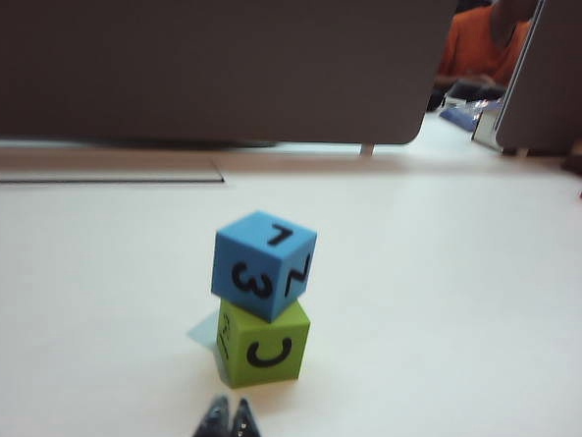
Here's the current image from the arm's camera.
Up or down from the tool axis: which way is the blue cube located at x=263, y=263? down
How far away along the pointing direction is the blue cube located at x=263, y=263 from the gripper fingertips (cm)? 16.8
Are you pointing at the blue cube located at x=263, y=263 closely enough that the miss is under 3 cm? No.
